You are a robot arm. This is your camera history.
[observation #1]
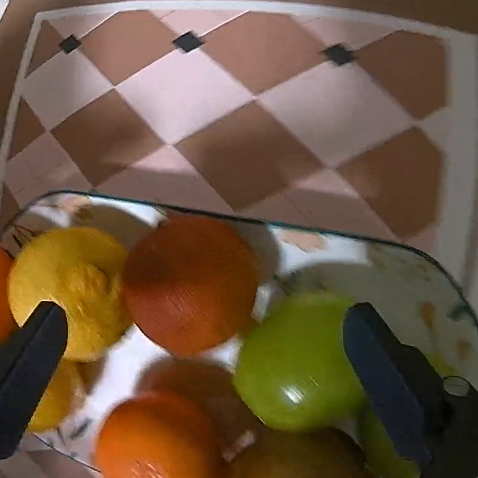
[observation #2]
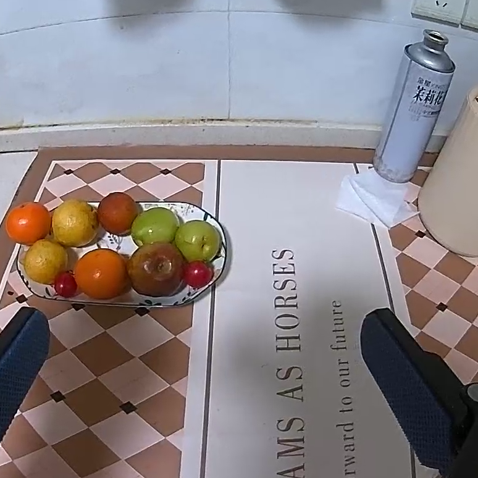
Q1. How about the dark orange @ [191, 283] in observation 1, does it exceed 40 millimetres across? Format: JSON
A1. {"value": true}

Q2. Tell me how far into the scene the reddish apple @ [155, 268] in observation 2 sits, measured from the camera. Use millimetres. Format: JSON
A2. {"value_mm": 398}

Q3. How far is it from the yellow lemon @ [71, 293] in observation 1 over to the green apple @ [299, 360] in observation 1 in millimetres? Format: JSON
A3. {"value_mm": 88}

